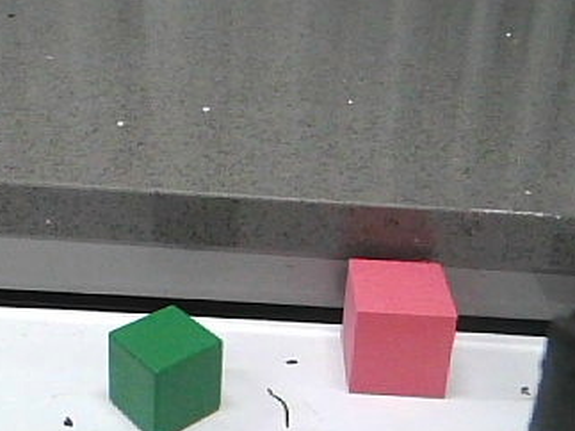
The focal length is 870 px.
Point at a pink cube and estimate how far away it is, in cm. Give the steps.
Location: (399, 312)
Endpoints: (394, 395), (403, 263)
Size in the image = √((403 - 394)² + (395 - 263)²) = 132 px
True size ≈ 8.1 cm
Distance from the camera = focal length × true size / size in the image = 870 × 8.1 / 132 = 53.4 cm
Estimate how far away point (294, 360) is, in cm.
56.1
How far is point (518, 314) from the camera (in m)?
0.596
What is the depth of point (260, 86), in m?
0.759
